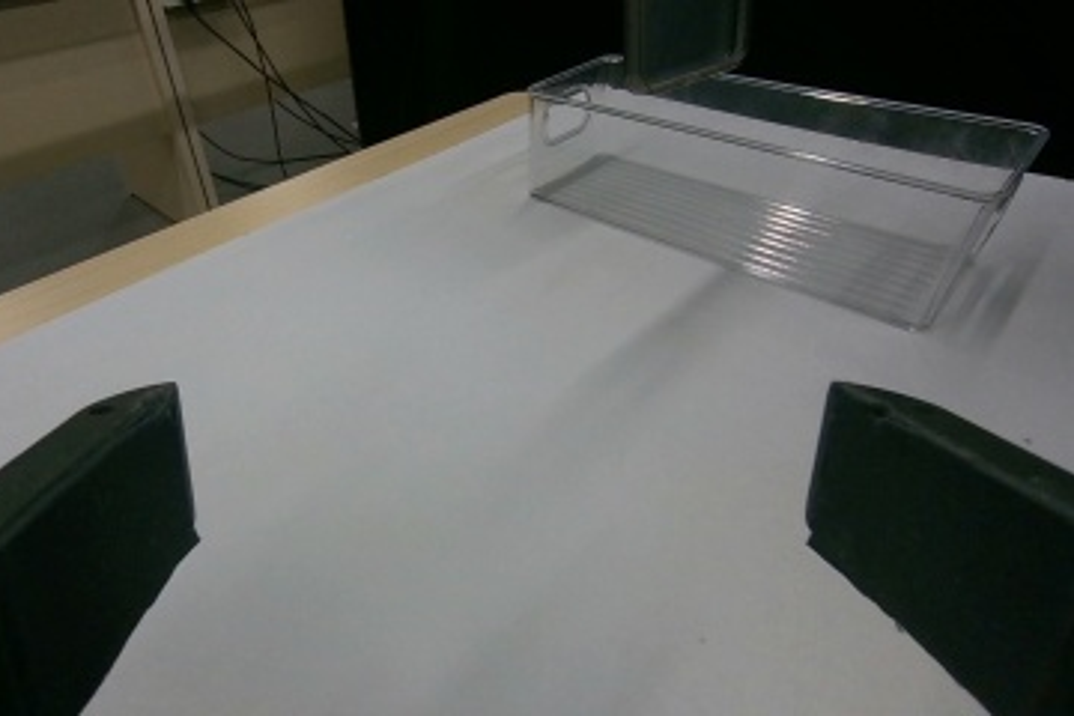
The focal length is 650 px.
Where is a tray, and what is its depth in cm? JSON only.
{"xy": [836, 192], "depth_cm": 32.9}
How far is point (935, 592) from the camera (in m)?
0.077
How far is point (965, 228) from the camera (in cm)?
30.7
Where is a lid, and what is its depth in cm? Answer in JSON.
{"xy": [687, 34], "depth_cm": 28.9}
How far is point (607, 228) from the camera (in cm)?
42.5
